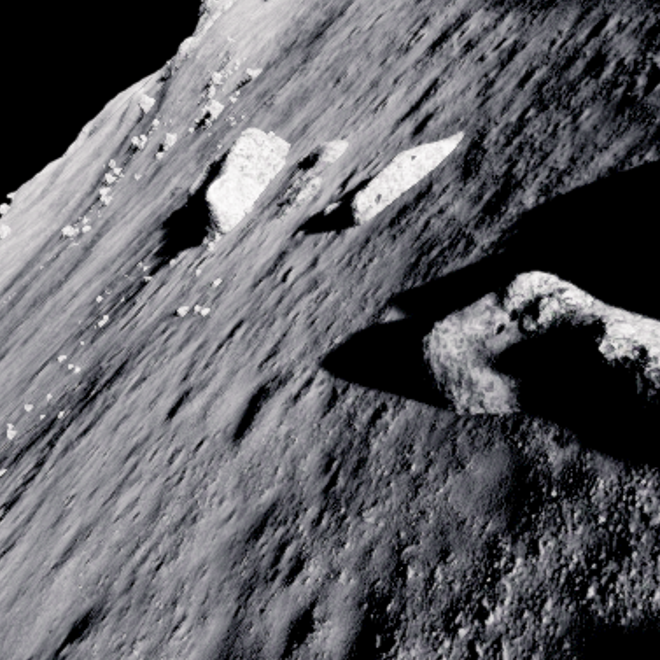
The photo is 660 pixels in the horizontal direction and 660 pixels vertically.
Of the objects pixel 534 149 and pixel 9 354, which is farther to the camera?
pixel 9 354

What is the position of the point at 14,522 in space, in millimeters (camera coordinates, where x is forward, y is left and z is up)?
(14437, 8354, -5033)

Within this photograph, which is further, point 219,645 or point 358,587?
point 219,645

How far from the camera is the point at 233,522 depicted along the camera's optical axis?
892 centimetres

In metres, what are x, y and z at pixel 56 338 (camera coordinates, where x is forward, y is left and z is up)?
(28.39, 14.58, -0.42)

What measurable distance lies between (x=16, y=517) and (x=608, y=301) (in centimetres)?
1490

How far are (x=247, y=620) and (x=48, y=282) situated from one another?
49.1 m

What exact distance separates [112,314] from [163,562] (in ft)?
56.0

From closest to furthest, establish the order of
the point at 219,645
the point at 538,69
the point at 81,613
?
the point at 219,645 → the point at 81,613 → the point at 538,69

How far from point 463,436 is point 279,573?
297 cm

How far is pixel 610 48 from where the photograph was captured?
38.1ft

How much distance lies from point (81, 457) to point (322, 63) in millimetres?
30097

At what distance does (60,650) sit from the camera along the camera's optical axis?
30.9ft

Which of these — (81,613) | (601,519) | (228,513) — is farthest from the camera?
(81,613)

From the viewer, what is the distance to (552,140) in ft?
34.7

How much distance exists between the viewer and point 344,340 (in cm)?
1061

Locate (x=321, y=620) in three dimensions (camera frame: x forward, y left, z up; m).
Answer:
(6.65, 0.15, -3.20)

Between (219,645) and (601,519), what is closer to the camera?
(601,519)

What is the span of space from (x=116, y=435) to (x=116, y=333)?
812 centimetres

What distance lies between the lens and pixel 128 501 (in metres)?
11.5

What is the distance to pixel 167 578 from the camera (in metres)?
8.98

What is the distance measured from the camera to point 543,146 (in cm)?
1067

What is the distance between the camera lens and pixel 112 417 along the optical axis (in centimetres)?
1527
